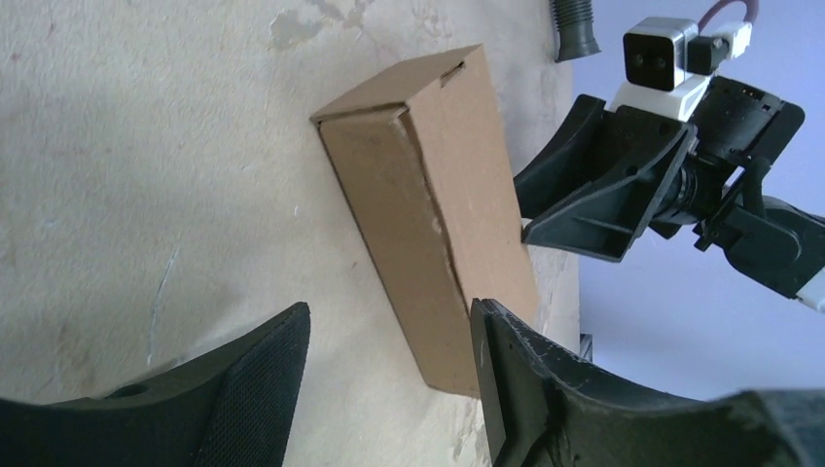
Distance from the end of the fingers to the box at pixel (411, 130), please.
around 2.7 inches
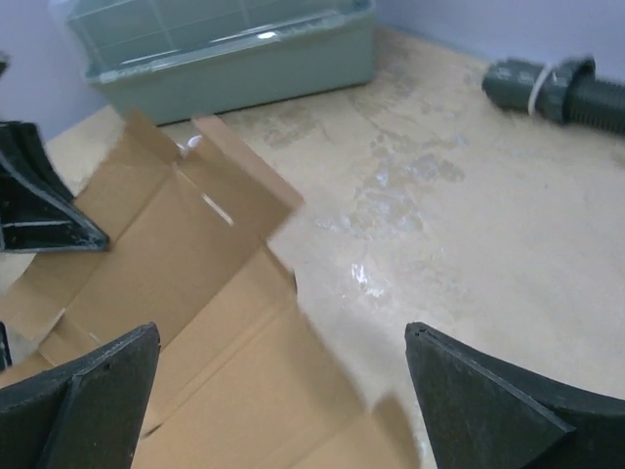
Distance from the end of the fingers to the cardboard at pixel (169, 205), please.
around 8.2 inches
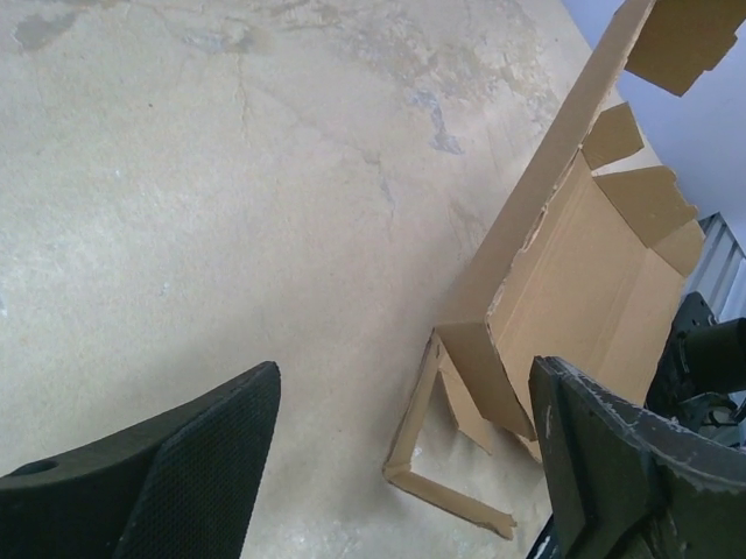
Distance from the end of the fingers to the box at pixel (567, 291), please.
around 8.8 inches
